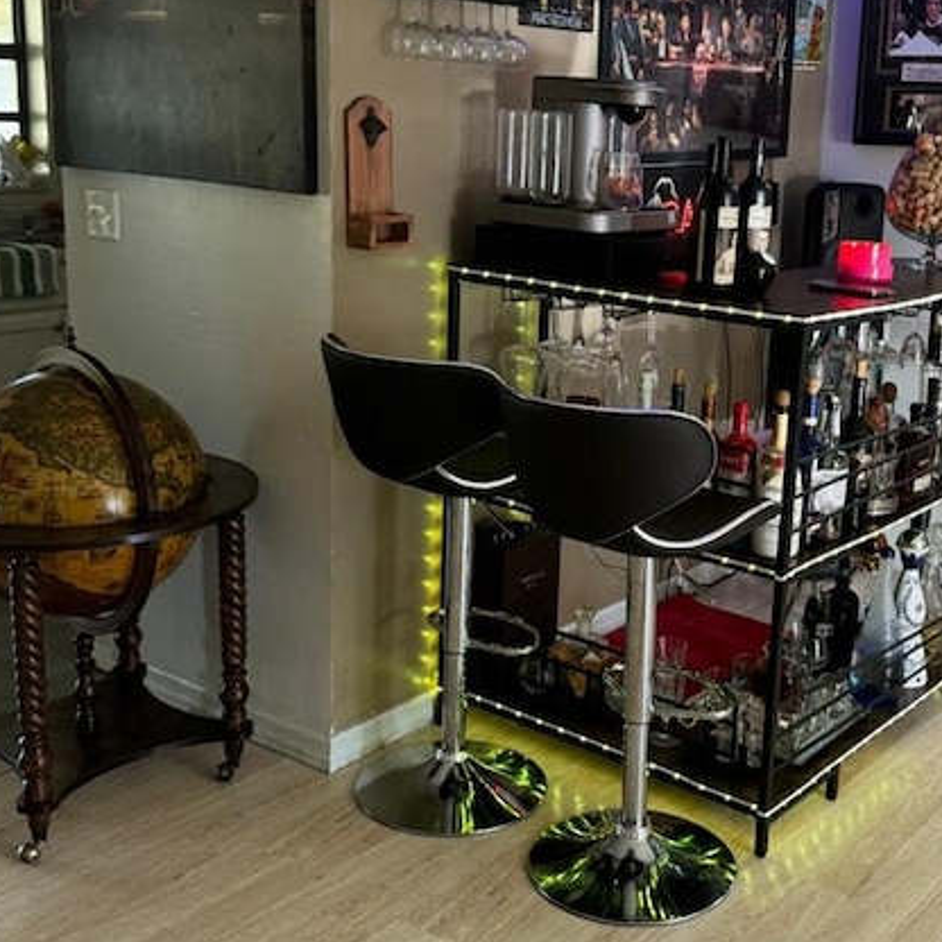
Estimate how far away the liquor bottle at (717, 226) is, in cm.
259.8
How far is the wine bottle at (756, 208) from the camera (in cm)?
261.5
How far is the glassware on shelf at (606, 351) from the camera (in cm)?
308.0
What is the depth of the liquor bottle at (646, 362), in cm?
296.9
